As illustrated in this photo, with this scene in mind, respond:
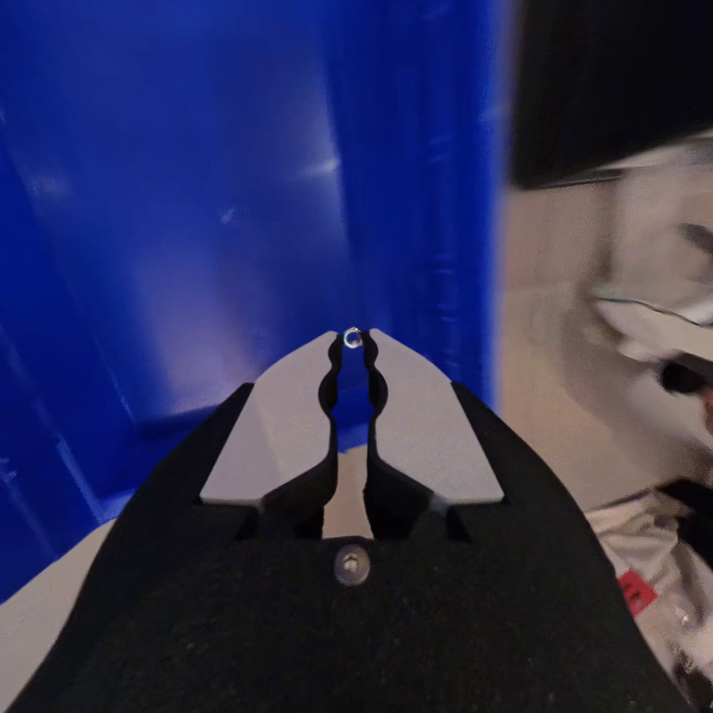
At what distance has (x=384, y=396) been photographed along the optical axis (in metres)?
0.090

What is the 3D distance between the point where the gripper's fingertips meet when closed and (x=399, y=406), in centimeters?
6.4

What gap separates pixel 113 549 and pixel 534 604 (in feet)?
0.235

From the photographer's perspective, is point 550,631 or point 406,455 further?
point 406,455

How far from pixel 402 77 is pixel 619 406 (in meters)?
0.348

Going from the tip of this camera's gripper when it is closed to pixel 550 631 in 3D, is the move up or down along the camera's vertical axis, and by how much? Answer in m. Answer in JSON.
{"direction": "down", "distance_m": 0.048}

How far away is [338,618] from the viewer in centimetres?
4.3

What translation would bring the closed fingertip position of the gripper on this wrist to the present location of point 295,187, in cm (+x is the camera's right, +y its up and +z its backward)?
(-3.6, 9.3, -3.9)

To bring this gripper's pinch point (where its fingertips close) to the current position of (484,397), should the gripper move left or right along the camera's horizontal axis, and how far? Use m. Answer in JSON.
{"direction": "right", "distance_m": 0.061}

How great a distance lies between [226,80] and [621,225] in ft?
0.993

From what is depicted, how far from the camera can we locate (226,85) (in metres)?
0.161

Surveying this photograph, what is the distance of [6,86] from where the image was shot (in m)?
0.142

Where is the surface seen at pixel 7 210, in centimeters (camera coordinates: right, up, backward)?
(-16.4, 6.9, -14.1)

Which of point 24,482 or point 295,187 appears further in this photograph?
point 295,187

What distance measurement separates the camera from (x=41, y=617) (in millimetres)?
220

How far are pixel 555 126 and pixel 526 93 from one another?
36 millimetres

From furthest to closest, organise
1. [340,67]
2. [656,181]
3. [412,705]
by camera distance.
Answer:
[656,181] → [340,67] → [412,705]

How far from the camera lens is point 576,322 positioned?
264 mm

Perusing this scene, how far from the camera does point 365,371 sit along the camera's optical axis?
22.7 centimetres

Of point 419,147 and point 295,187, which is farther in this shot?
point 295,187

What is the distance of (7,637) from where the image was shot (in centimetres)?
21.8

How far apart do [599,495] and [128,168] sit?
1.655ft

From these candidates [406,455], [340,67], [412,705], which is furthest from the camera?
[340,67]

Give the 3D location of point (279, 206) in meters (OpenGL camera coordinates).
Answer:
(-0.047, 0.092, -0.183)

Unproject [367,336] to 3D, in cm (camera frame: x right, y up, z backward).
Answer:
(0.4, 0.8, -12.0)

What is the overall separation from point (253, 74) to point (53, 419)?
0.205 metres

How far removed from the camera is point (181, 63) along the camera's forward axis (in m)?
0.154
